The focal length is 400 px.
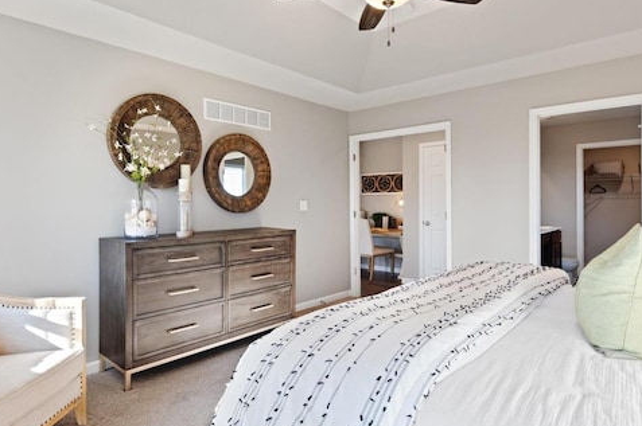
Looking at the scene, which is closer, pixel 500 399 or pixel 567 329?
pixel 500 399

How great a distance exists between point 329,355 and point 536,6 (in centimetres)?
327

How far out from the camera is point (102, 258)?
2.86 meters

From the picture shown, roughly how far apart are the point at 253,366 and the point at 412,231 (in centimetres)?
490

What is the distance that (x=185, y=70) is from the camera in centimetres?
344

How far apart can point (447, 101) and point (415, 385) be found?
387cm

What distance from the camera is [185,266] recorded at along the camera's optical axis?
293 centimetres

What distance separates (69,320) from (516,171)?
3.98 m

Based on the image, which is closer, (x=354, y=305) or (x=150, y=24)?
(x=354, y=305)

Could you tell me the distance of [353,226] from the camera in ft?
17.8

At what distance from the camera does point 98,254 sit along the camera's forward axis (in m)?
2.91

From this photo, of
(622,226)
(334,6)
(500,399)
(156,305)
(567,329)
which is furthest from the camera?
(622,226)

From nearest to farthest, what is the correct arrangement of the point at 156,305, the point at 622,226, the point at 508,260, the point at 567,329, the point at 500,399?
the point at 500,399 → the point at 567,329 → the point at 156,305 → the point at 508,260 → the point at 622,226

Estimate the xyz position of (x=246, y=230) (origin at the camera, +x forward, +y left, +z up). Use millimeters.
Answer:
(3752, 700, -156)

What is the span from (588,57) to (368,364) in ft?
12.0

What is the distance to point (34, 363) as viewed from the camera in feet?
6.37

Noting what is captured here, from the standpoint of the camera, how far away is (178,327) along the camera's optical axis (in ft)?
9.52

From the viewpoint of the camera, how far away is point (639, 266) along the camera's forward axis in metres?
1.52

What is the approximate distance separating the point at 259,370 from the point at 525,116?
3.70 m

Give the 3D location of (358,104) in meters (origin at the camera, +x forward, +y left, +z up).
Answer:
(5.07, -0.46, 1.38)

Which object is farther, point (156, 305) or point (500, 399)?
point (156, 305)

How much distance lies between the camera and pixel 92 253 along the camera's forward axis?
9.49 feet

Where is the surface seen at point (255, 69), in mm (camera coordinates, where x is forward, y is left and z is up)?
(3788, 645, 1397)
